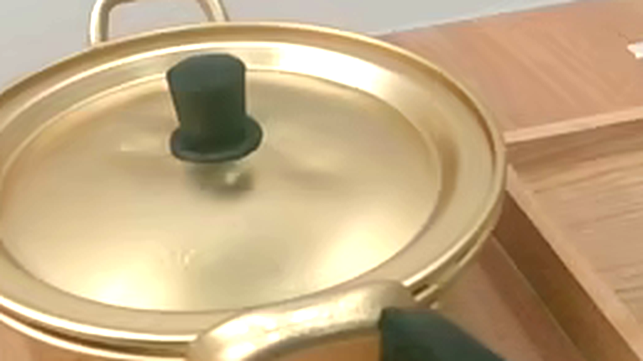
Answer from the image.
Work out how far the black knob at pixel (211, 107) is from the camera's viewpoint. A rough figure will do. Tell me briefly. About 0.28 metres from the camera.
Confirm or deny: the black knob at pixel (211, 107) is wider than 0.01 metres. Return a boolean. True
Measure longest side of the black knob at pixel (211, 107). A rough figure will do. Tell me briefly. Best guess, 0.03 metres.
